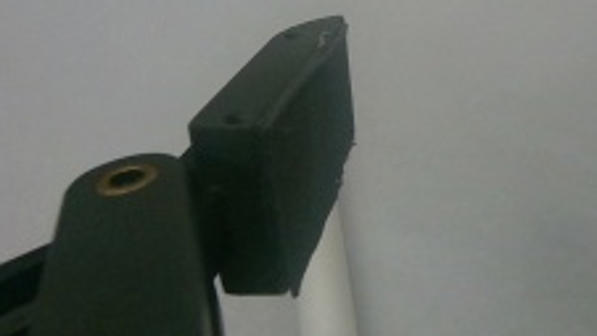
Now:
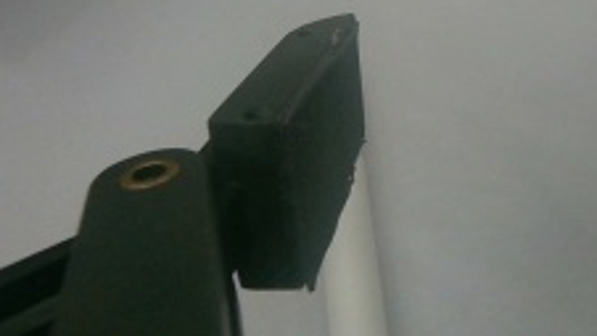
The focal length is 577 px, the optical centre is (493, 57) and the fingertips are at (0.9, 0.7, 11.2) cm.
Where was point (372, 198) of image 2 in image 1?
[343, 204]
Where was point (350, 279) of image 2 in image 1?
[319, 285]
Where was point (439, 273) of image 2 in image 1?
[411, 278]
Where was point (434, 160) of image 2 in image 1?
[408, 165]
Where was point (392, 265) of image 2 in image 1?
[363, 271]
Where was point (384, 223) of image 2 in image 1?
[355, 229]
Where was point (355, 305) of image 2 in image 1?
[325, 311]
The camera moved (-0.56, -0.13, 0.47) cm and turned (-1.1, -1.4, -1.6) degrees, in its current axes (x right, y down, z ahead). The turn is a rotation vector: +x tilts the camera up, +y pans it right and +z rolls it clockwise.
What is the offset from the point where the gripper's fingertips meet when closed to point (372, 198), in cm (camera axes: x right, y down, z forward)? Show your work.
In image 1: (343, 204)
Lens distortion: small
Corrected for the turn = (343, 204) rotated by (1.1, 1.4, 1.6) degrees = (355, 187)
Shift in x = 355 - 372 = -17 px
Pixels from centre = 355 - 493 = -138 px
Depth = (focal length · move right - pixels from centre · move ahead) / shift = (577 · (-0.56) - (-138) · 0.47) / (-17) = (-323.12 - (-64.86)) / (-17) = -258.26 / (-17) = 15.2 cm
Right of the camera = (x - centre x) · depth / focal length = (372 - 493) · 15.2 / 577 = -3.2 cm
Down from the camera = (y - centre y) · depth / focal length = (198 - 57) · 15.2 / 577 = 3.7 cm
Offset = (right, down, depth) - fingertips = (-3.2, 3.7, 15.2) - (0.9, 0.7, 11.2) = (-4.1, 3.0, 4.0) cm
Is that point where the fingertips would close? no
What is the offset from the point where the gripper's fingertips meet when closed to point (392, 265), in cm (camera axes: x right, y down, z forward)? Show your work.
In image 1: (363, 271)
Lens distortion: small
Corrected for the turn = (363, 271) rotated by (1.1, 1.4, 1.6) degrees = (373, 254)
Shift in x = 373 - 392 = -19 px
Pixels from centre = 373 - 493 = -120 px
Depth = (focal length · move right - pixels from centre · move ahead) / shift = (577 · (-0.56) - (-120) · 0.47) / (-19) = (-323.12 - (-56.4)) / (-19) = -266.72 / (-19) = 14.0 cm
Right of the camera = (x - centre x) · depth / focal length = (392 - 493) · 14.0 / 577 = -2.5 cm
Down from the camera = (y - centre y) · depth / focal length = (265 - 57) · 14.0 / 577 = 5.0 cm
Offset = (right, down, depth) - fingertips = (-2.5, 5.0, 14.0) - (0.9, 0.7, 11.2) = (-3.4, 4.3, 2.8) cm
Is that point where the fingertips would close? no
